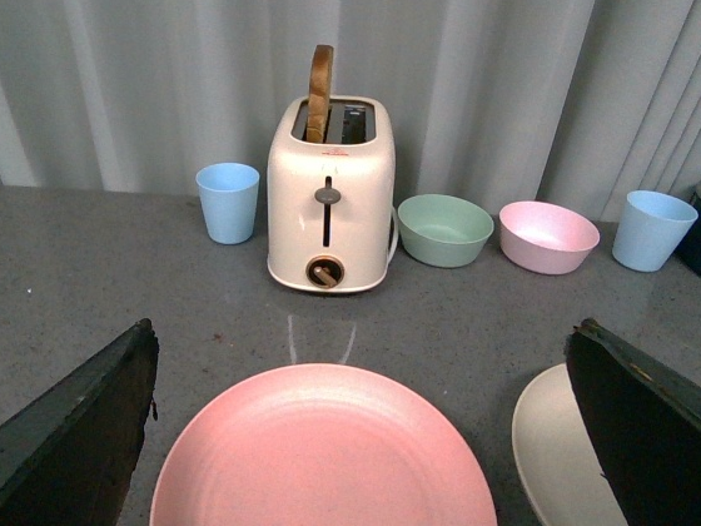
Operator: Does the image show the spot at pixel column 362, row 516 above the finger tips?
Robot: No.
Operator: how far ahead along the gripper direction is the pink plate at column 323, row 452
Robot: Around 0.181 m.
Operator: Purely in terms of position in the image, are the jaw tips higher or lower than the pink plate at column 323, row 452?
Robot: Higher.
